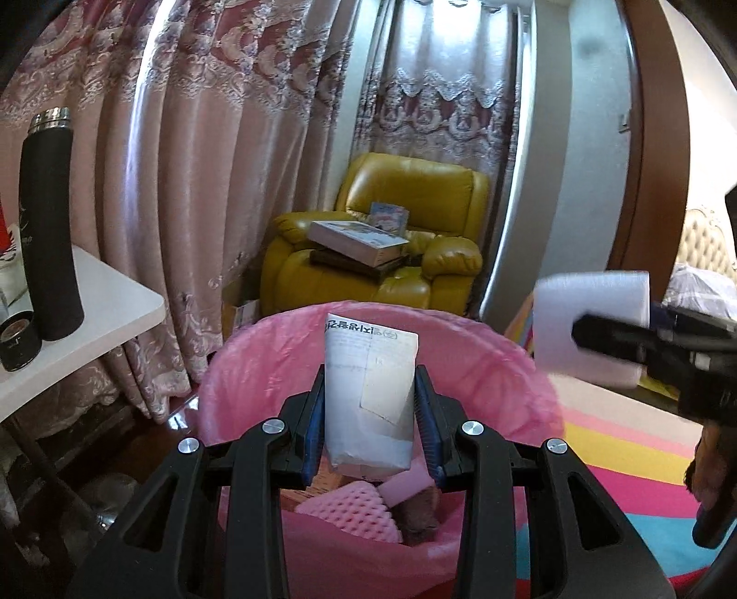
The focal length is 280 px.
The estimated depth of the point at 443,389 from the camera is 25.9 centimeters.
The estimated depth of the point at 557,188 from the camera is 123.6 centimeters.
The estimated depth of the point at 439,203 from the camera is 142.2 centimeters.
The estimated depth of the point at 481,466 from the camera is 6.1 centimeters.
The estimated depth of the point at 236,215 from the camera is 103.4 centimeters.
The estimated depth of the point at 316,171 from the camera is 136.7 centimeters.
